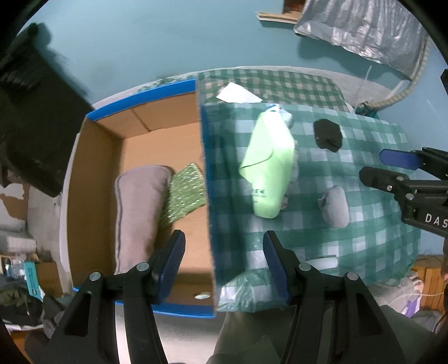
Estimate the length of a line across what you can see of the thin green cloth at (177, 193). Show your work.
True span ≈ 6.3 cm
Opposite edges: (170, 181), (189, 213)
Apparent span = sqrt((189 - 170)^2 + (213 - 181)^2) = 37 px
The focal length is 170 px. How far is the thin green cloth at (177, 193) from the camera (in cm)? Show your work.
Distance from the camera = focal length * true span / apparent span = 170 * 6.3 / 37 = 28.9 cm
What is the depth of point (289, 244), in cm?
25.7
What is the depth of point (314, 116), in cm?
31.1
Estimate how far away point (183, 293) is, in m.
0.209
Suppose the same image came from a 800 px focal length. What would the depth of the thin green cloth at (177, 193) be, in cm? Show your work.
Distance from the camera = focal length * true span / apparent span = 800 * 6.3 / 37 = 136.2 cm
